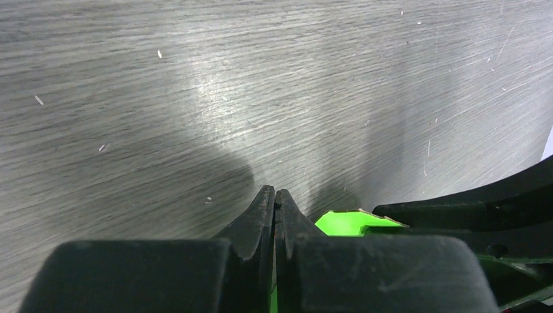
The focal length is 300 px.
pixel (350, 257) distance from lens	3.2 cm
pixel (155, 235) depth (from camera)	13.7 cm
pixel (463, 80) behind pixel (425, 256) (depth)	22.5 cm
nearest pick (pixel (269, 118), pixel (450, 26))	pixel (269, 118)
